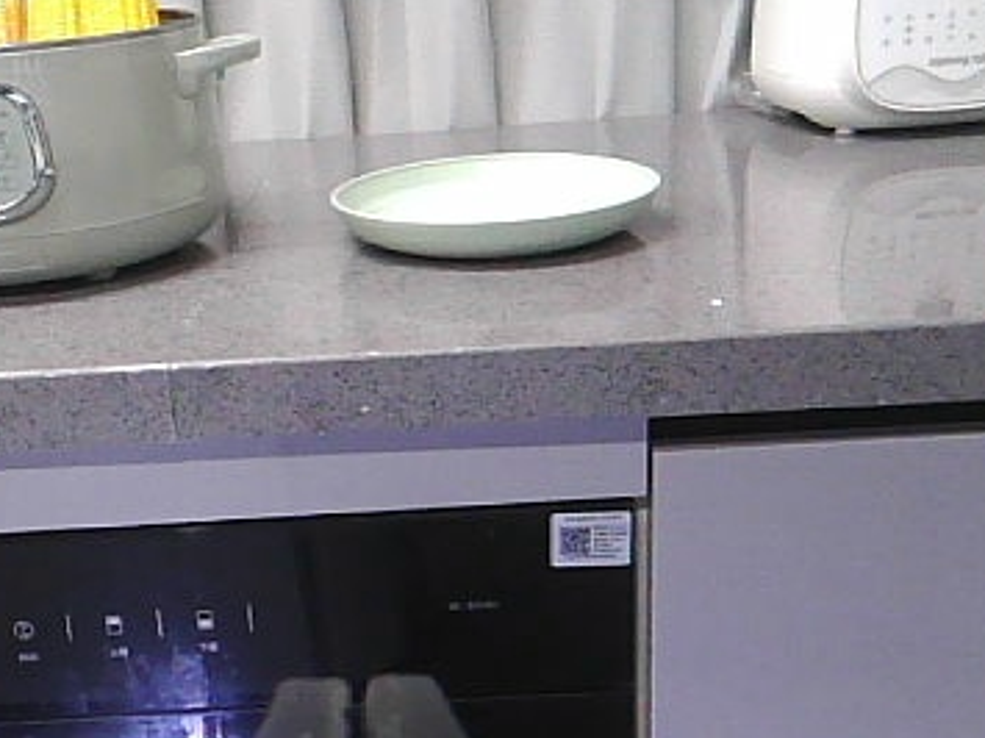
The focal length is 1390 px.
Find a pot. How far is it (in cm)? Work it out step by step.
Location: (43, 159)
Opposite edges: (7, 46), (25, 281)
Apparent span = √((25 − 7)² + (281 − 46)²) = 236 px
True span ≈ 12.3 cm
Distance = focal length × true span / apparent span = 1390 × 12.3 / 236 = 72.4 cm
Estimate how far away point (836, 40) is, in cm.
101.7
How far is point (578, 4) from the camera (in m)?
1.208
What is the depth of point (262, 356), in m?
0.653
